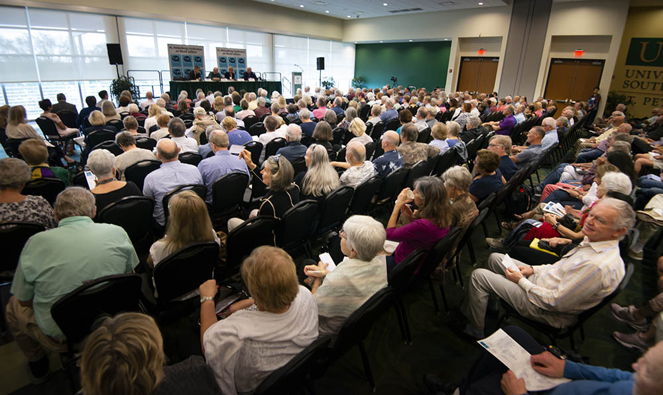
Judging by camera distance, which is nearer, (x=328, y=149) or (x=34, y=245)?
(x=34, y=245)

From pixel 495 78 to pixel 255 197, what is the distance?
1624 centimetres

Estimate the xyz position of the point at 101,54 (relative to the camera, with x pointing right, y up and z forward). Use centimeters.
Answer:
(-919, 571, 1291)

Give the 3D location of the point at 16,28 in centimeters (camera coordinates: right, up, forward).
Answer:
(-1059, 568, 1087)

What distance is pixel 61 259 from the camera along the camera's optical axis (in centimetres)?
186

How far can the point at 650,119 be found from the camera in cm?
1036

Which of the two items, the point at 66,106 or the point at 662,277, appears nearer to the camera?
the point at 662,277

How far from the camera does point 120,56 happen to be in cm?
1212

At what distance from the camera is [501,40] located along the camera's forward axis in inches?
625

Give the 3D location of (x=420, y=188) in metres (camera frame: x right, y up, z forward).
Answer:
(0.73, 0.07, 2.68)

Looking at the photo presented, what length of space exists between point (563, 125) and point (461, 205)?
6940 millimetres

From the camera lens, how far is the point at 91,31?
490 inches

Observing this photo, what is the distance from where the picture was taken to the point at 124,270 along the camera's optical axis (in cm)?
211

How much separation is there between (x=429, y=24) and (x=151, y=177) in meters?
18.6

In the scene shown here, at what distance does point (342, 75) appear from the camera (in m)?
23.6

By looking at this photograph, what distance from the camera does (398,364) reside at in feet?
8.07

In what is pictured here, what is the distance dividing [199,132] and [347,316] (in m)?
5.10

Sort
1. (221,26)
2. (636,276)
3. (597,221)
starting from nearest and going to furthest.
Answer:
1. (597,221)
2. (636,276)
3. (221,26)

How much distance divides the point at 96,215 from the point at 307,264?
1926 millimetres

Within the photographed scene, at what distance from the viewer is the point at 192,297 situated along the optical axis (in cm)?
247

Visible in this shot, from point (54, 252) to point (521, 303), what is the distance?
10.1ft

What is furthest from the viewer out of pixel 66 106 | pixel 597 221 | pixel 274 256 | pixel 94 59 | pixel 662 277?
pixel 94 59
